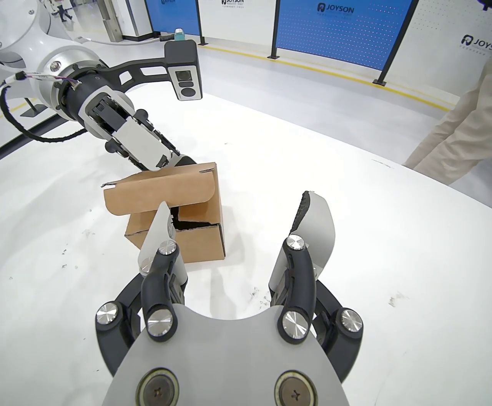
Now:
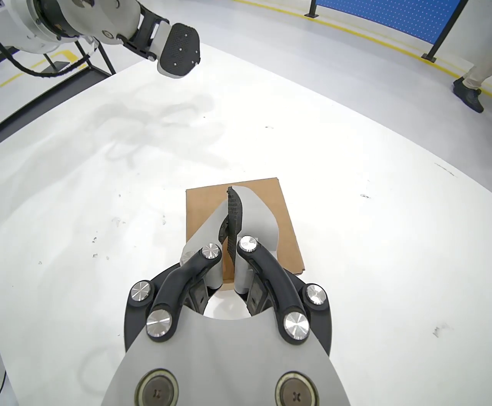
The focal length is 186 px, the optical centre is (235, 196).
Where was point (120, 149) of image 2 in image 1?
[92, 172]
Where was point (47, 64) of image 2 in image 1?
[28, 107]
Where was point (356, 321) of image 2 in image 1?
hidden
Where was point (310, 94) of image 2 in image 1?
[262, 116]
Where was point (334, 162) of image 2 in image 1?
[284, 166]
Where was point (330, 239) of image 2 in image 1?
[282, 228]
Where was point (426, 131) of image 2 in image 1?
[385, 144]
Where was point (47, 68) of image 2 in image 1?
[27, 111]
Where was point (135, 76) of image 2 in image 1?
hidden
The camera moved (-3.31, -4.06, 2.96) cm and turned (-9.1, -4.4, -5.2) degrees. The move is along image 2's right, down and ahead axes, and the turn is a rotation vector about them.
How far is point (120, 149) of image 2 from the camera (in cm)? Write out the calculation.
Match in image 1: (92, 172)
Lens distortion: small
With the camera's turn undone = (92, 172) rotated by (9.1, 4.4, 5.2) degrees = (113, 131)
Disparity in y = 131 - 149 = -18 px
Pixels from centre = 131 - 196 = -65 px
Depth = (focal length * move down - pixels from centre * move ahead) / disparity = (186 * (-4.06) - (-65) * 2.96) / (-18) = (-755.16 - (-192.4)) / (-18) = -562.76 / (-18) = 31.3 cm
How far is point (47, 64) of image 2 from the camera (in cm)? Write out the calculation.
Match in image 1: (28, 107)
Lens distortion: too large to triangulate
Depth: about 197.6 cm
